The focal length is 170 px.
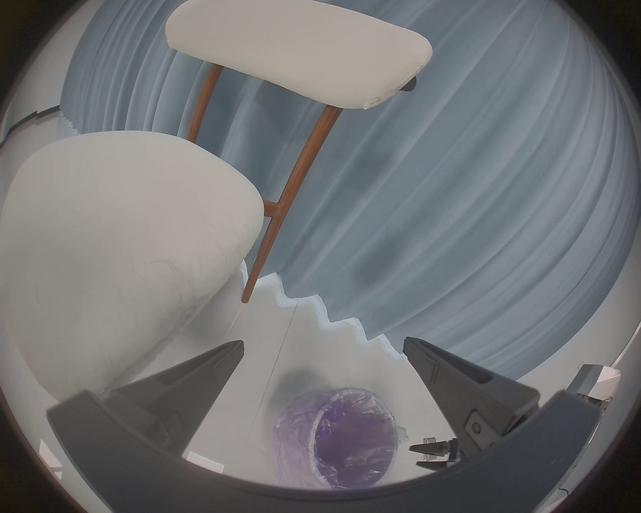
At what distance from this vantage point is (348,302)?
632mm

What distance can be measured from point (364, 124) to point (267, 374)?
751mm

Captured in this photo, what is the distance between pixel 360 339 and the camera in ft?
2.464

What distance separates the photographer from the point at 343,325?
764mm

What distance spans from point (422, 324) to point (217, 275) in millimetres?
834

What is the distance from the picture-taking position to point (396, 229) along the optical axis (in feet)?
1.701

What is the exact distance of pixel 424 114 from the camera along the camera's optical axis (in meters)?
0.284

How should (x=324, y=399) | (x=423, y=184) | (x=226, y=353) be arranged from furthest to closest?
(x=423, y=184) > (x=324, y=399) > (x=226, y=353)

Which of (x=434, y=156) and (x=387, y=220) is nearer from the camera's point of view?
(x=434, y=156)

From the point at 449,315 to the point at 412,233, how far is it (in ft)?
1.447

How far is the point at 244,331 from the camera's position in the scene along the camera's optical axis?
0.508 metres

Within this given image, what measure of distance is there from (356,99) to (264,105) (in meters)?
0.310

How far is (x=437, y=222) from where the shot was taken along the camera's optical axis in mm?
413

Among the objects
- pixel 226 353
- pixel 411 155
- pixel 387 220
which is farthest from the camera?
pixel 387 220

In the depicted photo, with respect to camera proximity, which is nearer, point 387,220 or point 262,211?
point 262,211

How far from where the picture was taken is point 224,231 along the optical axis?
0.523 feet

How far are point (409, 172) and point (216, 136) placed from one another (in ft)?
1.837

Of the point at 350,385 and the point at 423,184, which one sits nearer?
the point at 423,184

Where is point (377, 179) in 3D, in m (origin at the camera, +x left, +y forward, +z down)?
(-0.138, 0.389, -0.190)

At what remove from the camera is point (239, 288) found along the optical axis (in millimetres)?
604

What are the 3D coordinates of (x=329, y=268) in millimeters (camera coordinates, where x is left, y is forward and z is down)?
(-32, 602, 39)

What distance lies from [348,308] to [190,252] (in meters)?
0.585

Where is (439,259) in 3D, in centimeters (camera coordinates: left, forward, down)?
(-42.7, 54.3, 0.6)
